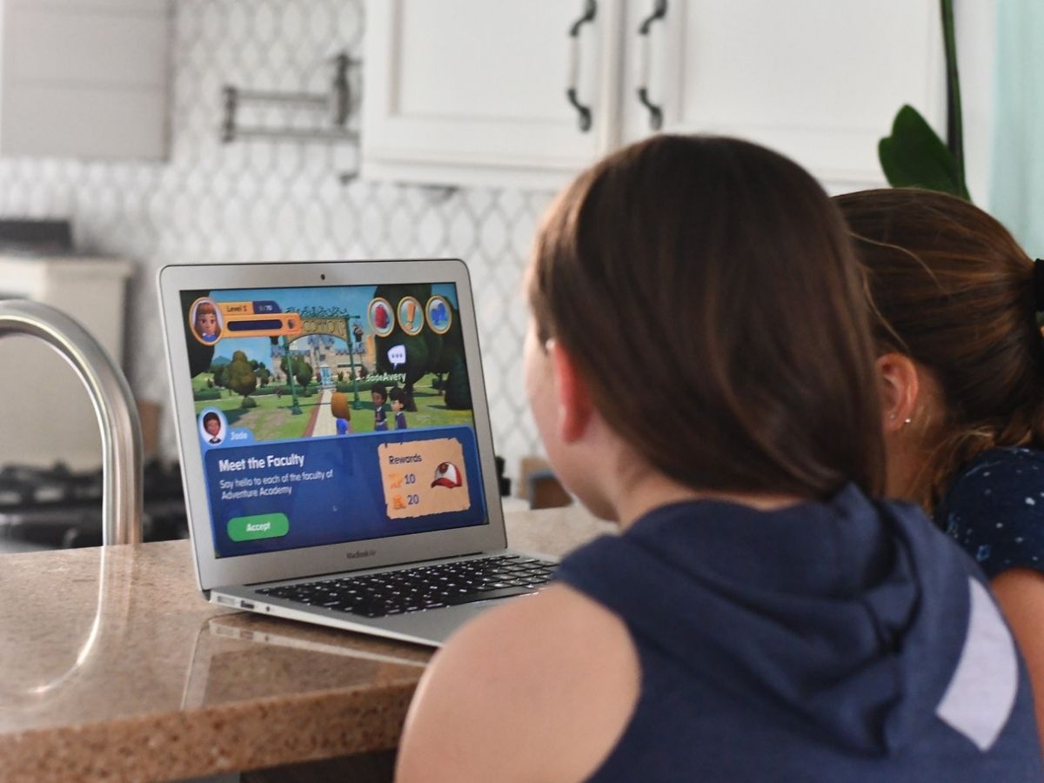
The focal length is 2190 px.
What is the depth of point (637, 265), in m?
1.110
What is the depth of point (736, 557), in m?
1.086
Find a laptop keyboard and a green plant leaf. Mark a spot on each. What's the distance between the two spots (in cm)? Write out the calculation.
Laptop keyboard: at (422, 585), depth ≈ 142.6 cm
Green plant leaf: at (919, 157), depth ≈ 209.4 cm
Offset across the image ≈ 56.7 cm
Depth offset = 209.4 - 142.6 = 66.8 cm
Straight-line distance = sqrt(offset across the image^2 + depth offset^2) = sqrt(56.7^2 + 66.8^2) = 87.6 cm
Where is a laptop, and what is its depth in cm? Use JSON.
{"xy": [340, 444], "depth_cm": 147.3}
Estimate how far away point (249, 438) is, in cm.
143.8
